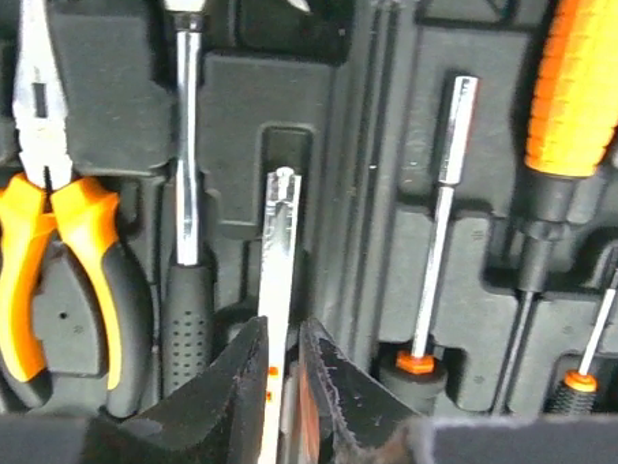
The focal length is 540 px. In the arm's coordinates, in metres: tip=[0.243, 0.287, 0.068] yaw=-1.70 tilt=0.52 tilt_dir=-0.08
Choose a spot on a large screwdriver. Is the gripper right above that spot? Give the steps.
Large screwdriver: pixel (600, 32)
Spot straight below the gripper: (287, 281)
Offset right in the image ≈ 0.088 m
Offset up in the image ≈ 0.078 m
Image right, in the arm's axes = (cos(yaw), sin(yaw)) = (cos(-1.70), sin(-1.70)) = (-0.129, -0.992)
Image up, in the arm's axes = (-sin(yaw), cos(yaw)) = (0.992, -0.129)
Move = offset right × image right + offset up × image up = 0.088 × (-0.129, -0.992) + 0.078 × (0.992, -0.129) = (0.066, -0.097) m
Goal = tip + move = (0.243, 0.287) + (0.066, -0.097) = (0.309, 0.190) m
Length of the move = √(0.066² + (-0.097)²) = 0.117 m
Lined up (within 0.02 m)? 0.117 ≥ 0.02, so no
